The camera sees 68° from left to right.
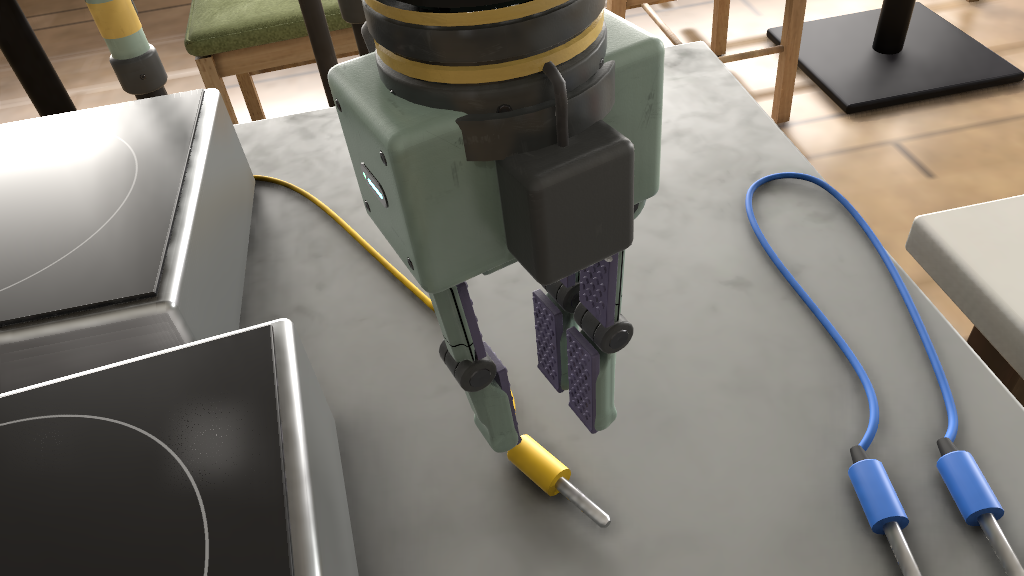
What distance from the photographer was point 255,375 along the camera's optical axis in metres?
0.308

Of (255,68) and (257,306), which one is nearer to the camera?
(257,306)

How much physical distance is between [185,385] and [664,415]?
0.723 ft

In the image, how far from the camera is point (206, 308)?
0.395 meters

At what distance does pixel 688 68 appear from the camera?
62.5 cm

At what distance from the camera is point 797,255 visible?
449 millimetres

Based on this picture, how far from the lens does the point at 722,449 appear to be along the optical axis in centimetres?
35.7

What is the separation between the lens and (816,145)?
189.8cm

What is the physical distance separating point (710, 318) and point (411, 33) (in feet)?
0.937

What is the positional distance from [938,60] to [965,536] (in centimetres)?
215.1

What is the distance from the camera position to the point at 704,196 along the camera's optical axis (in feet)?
1.637

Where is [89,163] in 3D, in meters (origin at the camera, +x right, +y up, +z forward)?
(-0.248, 0.073, 0.443)

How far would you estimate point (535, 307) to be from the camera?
0.314 meters

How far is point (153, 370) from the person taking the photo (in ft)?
1.034

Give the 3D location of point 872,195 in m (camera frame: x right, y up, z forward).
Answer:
(0.828, 0.212, 1.734)

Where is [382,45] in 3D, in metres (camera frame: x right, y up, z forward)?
(-0.033, 0.061, 0.190)

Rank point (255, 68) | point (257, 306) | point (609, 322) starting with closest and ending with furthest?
point (609, 322) < point (257, 306) < point (255, 68)

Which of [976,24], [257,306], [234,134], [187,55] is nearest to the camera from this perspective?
[257,306]

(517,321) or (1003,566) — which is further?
(517,321)

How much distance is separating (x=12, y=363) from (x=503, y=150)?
291mm

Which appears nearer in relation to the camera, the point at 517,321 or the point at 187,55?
the point at 517,321

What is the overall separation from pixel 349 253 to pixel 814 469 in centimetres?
30.3

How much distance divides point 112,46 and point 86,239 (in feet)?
1.901
